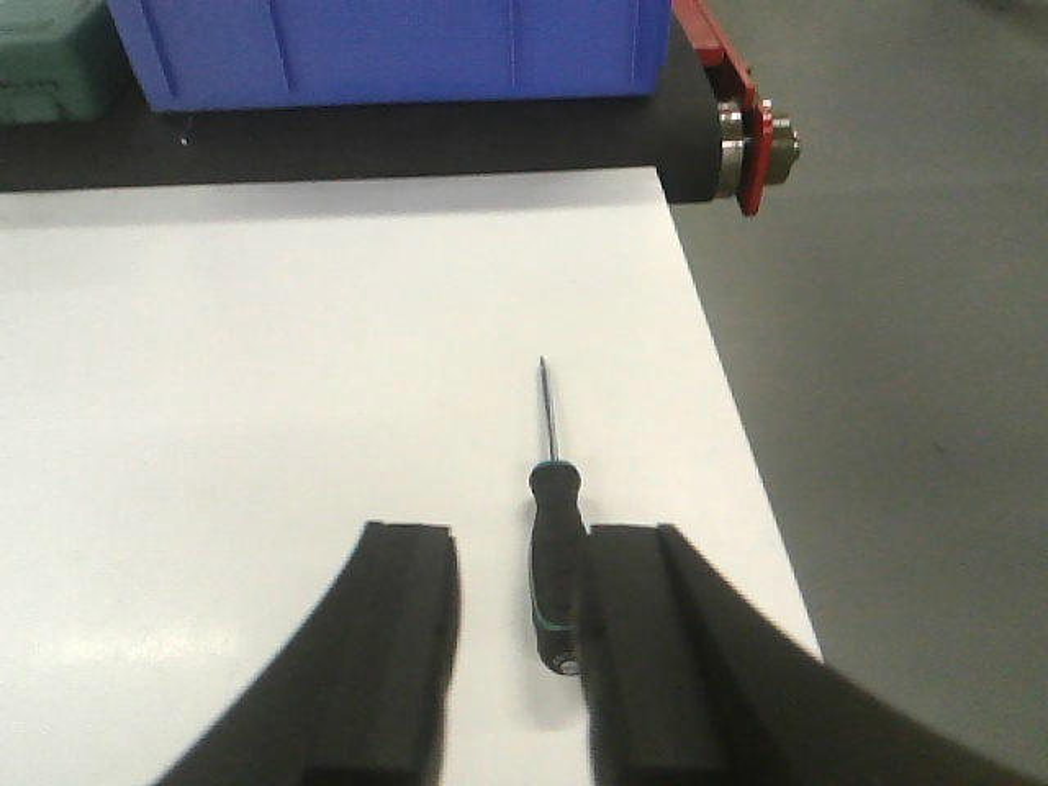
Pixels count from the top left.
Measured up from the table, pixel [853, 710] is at two hundred forty-six millimetres.
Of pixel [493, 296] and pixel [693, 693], pixel [693, 693] is higher.
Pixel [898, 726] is two hundred forty-seven millimetres above the table.
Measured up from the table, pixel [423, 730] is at two hundred forty-four millimetres.
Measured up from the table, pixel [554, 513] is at twenty-nine millimetres.
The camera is three hundred eighteen millimetres above the table.
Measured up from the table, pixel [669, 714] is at two hundred forty-one millimetres.
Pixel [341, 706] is two hundred forty-six millimetres above the table.
